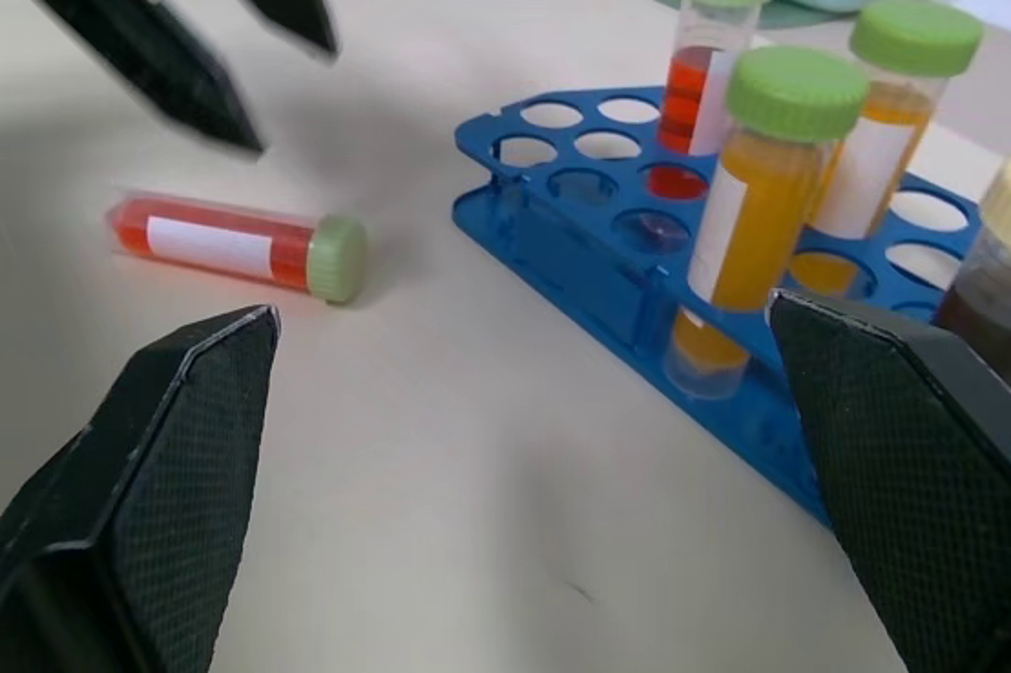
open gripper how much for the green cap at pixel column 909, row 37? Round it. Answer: 3 cm
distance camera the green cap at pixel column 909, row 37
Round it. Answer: 21 cm
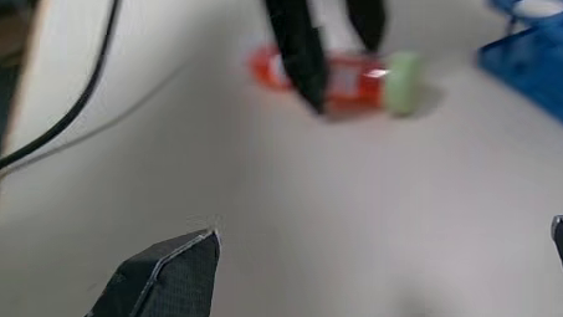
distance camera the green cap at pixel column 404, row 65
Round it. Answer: 27 cm
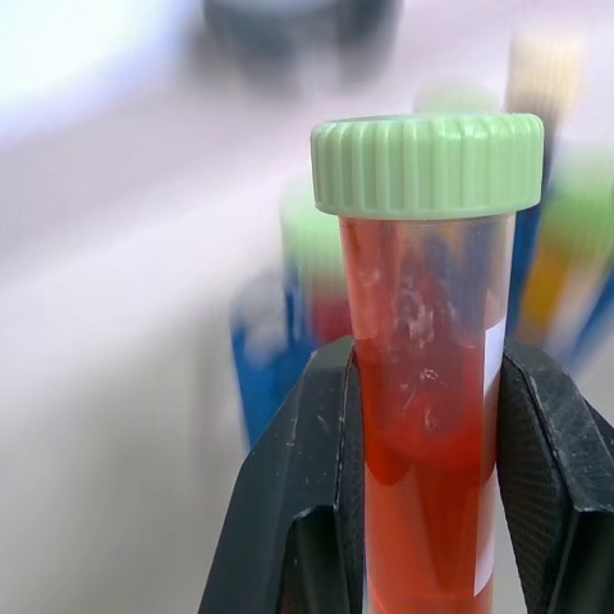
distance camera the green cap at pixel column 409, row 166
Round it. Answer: 7 cm
